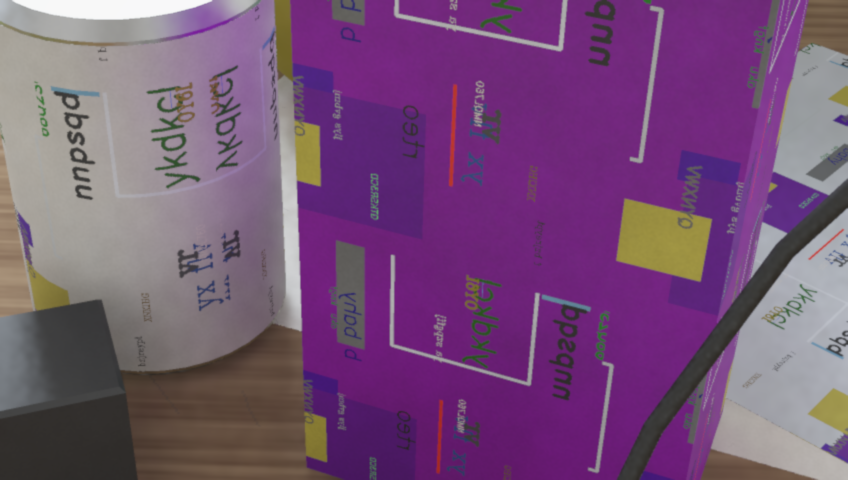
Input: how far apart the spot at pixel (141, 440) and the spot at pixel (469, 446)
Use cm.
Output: 9.3 centimeters
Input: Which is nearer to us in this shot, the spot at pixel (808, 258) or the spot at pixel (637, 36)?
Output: The spot at pixel (637, 36)
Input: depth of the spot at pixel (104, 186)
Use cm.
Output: 33.9 centimeters
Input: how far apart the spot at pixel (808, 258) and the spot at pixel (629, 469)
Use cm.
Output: 23.7 centimeters
